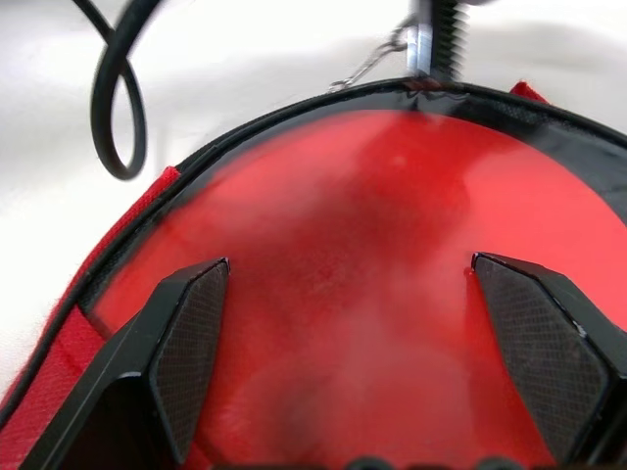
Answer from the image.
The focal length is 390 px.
please estimate depth for the table tennis paddle at (392, 295)
Answer in meters. Roughly is fine. Format: JSON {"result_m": 0.10}
What's the spatial distance between the table tennis paddle at (392, 295) and pixel (125, 237) (meters)? Roughly is fine. Format: JSON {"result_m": 0.08}
What's the depth to pixel (125, 237) (meters)? Roughly is fine. Format: JSON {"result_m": 0.11}
If you measured from the camera, would pixel (227, 314) or pixel (150, 452) be closer? Format: JSON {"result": "pixel (150, 452)"}
